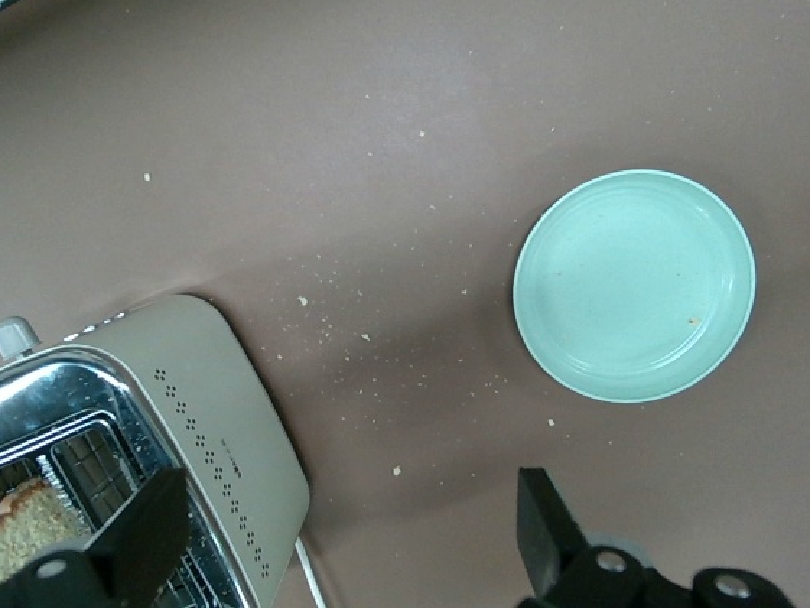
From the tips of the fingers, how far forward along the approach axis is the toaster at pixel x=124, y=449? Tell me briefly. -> Around 17.3 cm to go.
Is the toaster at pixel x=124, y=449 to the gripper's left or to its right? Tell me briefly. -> Left.
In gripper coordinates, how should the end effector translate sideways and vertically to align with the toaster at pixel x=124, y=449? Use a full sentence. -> Move the gripper 15.4 cm to the left and 6.6 cm down.
